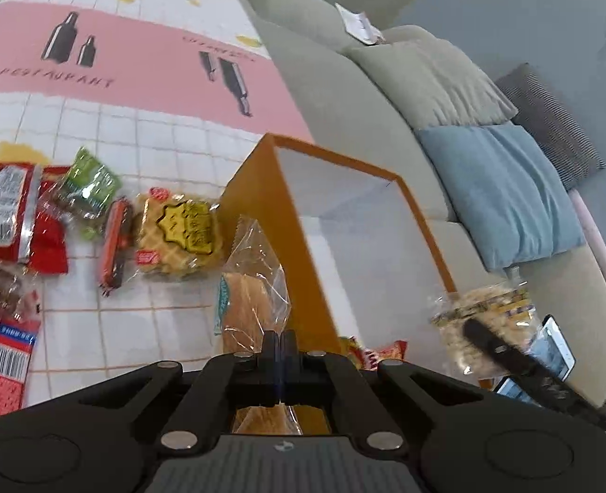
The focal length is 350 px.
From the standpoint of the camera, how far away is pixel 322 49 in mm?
928

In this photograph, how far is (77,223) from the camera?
251 millimetres

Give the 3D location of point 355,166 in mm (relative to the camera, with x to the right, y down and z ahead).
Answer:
(60, -91, 389)

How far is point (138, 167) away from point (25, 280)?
0.582ft

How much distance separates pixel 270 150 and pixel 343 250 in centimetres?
20.5

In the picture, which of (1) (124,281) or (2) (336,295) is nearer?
(1) (124,281)

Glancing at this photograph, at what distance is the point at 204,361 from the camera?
0.906 feet

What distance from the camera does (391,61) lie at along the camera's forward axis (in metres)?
0.97

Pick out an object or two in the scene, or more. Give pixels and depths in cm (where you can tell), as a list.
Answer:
- orange box (328, 161): 36.4 cm
- bread bag (250, 298)
- green packet (88, 185): 25.7 cm
- sausage (116, 241): 26.0 cm
- waffle pack (182, 236): 29.4 cm
- red packet (18, 218): 20.7 cm

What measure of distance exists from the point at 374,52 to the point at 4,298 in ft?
3.74

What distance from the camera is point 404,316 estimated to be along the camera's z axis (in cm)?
41.4

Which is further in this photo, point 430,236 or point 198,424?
point 430,236

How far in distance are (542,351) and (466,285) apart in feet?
0.68

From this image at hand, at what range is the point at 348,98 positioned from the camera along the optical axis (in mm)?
793

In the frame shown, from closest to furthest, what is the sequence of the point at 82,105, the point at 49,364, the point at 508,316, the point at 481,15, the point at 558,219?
the point at 49,364, the point at 508,316, the point at 82,105, the point at 558,219, the point at 481,15

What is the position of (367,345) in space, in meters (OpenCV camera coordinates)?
(0.077, 0.116, 0.400)

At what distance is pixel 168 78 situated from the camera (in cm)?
44.5

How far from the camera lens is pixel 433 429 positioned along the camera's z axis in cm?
6.1
